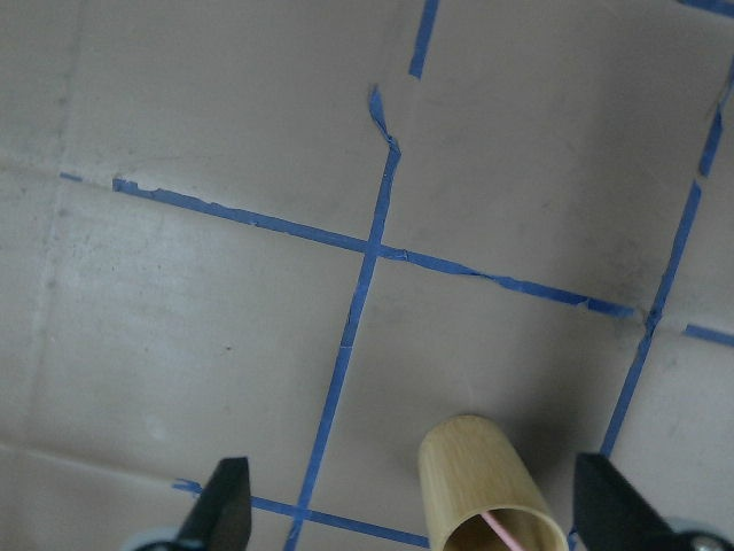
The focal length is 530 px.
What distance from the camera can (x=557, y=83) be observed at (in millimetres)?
405

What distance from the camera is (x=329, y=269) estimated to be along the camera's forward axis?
0.429m

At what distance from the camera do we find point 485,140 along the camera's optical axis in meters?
0.412

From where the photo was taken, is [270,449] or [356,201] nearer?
[356,201]

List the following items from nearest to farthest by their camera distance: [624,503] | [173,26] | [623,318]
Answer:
[624,503]
[173,26]
[623,318]

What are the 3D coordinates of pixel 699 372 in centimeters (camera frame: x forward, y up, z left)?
(44.5, -8.1, -27.6)

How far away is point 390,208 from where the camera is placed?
421 mm

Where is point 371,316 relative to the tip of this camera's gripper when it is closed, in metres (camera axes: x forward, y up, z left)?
(0.275, 0.024, 0.010)

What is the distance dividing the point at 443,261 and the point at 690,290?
20.4 centimetres

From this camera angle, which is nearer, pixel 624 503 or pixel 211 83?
pixel 624 503

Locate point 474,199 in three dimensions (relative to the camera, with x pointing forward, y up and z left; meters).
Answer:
(0.420, 0.060, -0.082)

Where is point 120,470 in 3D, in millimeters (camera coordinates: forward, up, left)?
(457, -167, 213)

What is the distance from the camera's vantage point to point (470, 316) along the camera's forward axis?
43.6 centimetres

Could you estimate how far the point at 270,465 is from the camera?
0.457 meters

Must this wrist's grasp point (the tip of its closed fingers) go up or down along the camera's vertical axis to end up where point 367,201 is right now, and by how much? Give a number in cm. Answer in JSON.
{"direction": "up", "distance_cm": 11.6}

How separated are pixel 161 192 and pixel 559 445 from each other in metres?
0.389

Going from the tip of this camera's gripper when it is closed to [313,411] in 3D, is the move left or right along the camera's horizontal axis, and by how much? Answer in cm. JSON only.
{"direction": "left", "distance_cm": 5.9}

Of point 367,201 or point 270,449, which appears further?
point 270,449

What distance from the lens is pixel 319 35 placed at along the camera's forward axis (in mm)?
399

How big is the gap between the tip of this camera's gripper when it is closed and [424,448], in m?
0.296

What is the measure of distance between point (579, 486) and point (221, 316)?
343mm

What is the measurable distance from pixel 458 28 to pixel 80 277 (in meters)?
0.353

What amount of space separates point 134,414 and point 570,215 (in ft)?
1.292

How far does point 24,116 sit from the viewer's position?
1.338ft

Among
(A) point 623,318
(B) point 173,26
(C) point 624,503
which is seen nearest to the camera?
(C) point 624,503

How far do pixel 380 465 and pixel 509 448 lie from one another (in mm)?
114

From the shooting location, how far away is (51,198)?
418 millimetres
